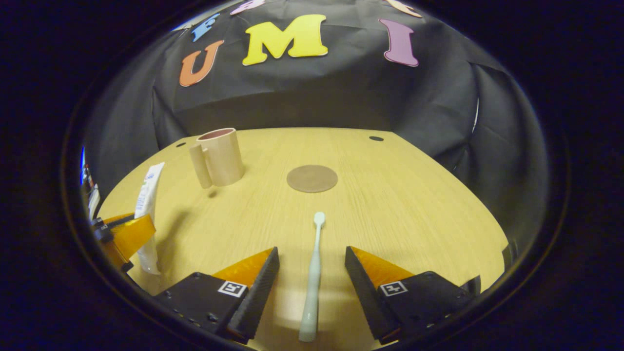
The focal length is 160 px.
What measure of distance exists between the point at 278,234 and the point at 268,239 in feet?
0.04

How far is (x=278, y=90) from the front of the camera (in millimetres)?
499

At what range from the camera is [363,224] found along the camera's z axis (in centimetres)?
18.0

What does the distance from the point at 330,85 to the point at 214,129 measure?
570mm

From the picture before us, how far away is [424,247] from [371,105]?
0.58m

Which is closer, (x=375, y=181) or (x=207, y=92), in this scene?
(x=375, y=181)

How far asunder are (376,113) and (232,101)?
0.60m

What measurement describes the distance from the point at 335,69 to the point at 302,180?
49.5 cm

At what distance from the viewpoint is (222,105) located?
1.716ft

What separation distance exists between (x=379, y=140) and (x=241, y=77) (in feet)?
2.04

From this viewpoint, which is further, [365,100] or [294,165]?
[365,100]

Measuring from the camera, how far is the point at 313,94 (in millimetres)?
510

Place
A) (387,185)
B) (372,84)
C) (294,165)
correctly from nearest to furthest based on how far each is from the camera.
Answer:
(387,185) < (294,165) < (372,84)

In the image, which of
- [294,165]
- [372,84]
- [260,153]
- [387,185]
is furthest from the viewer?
[372,84]

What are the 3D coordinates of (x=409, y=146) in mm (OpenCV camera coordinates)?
(322, -132, 452)

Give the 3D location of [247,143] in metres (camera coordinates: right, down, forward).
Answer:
(-0.215, -0.136, 0.455)

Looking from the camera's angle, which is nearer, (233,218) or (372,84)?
(233,218)

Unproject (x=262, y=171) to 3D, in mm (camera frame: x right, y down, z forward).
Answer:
(-102, -20, 293)

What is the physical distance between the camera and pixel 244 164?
32.1cm

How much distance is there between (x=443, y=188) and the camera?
24.3 cm

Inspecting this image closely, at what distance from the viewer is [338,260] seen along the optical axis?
5.42 inches

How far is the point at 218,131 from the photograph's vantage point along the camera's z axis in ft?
0.80

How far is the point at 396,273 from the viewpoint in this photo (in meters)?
0.08
